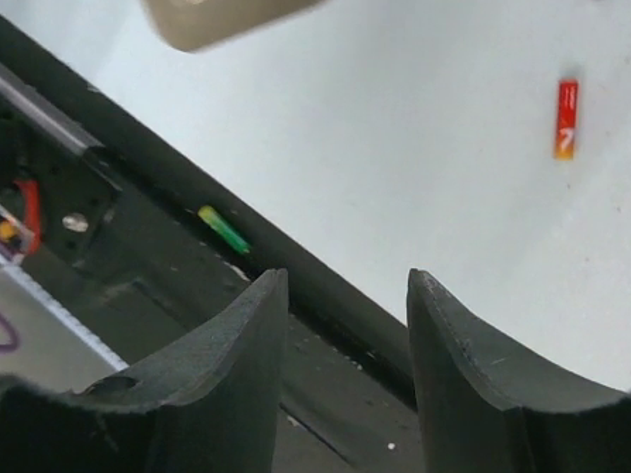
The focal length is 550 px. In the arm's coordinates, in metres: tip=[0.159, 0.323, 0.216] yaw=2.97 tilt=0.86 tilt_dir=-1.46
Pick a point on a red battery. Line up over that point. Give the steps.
Red battery: pixel (568, 89)
Where the gripper would land: (450, 226)
Gap right in the picture: about 0.066 m
Gap up in the picture: about 0.078 m
Picture right, in the arm's axes = (cos(yaw), sin(yaw)) = (cos(2.97), sin(2.97)) = (-0.985, 0.171)
Picture up, in the arm's axes = (-sin(yaw), cos(yaw)) = (-0.171, -0.985)
Move = gap right * picture right + gap up * picture up = 0.066 * (-0.985, 0.171) + 0.078 * (-0.171, -0.985) = (-0.078, -0.066) m
Goal = tip + move = (0.159, 0.323) + (-0.078, -0.066) = (0.081, 0.257) m
Distance to move = sqrt((-0.078)^2 + (-0.066)^2) = 0.102 m
Lined up before the move (within 0.02 m)? 0.102 >= 0.02, so no
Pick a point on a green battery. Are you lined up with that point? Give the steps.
Green battery: pixel (208, 213)
Where the gripper would land: (450, 226)
Gap right in the picture: about -0.167 m
Gap up in the picture: about 0.007 m
Picture right, in the arm's axes = (cos(yaw), sin(yaw)) = (cos(2.97), sin(2.97)) = (-0.985, 0.171)
Picture up, in the arm's axes = (-sin(yaw), cos(yaw)) = (-0.171, -0.985)
Move = gap right * picture right + gap up * picture up = -0.167 * (-0.985, 0.171) + 0.007 * (-0.171, -0.985) = (0.163, -0.035) m
Goal = tip + move = (0.159, 0.323) + (0.163, -0.035) = (0.322, 0.288) m
Distance to move = sqrt(0.163^2 + (-0.035)^2) = 0.167 m
Lined up (within 0.02 m)? 0.167 >= 0.02, so no
